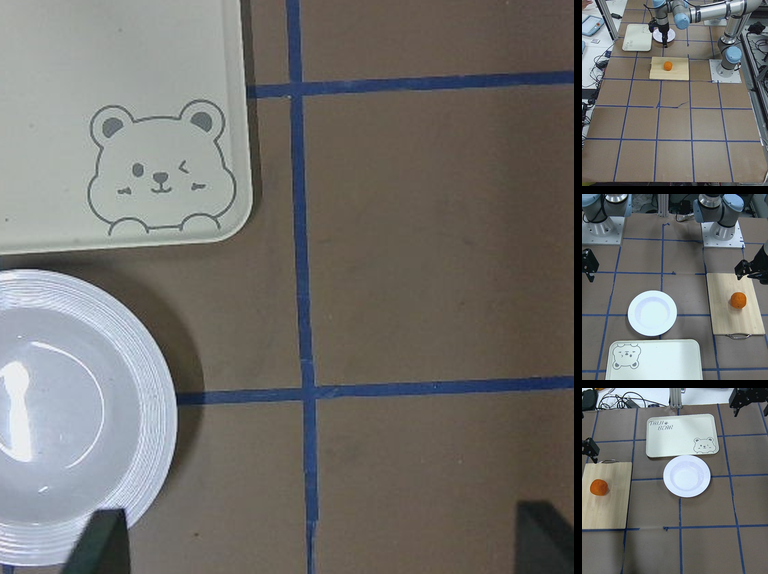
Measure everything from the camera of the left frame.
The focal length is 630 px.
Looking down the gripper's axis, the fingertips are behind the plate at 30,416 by 33.4 cm.
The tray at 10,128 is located 43.7 cm from the end effector's fingertips.
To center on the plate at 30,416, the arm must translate left.
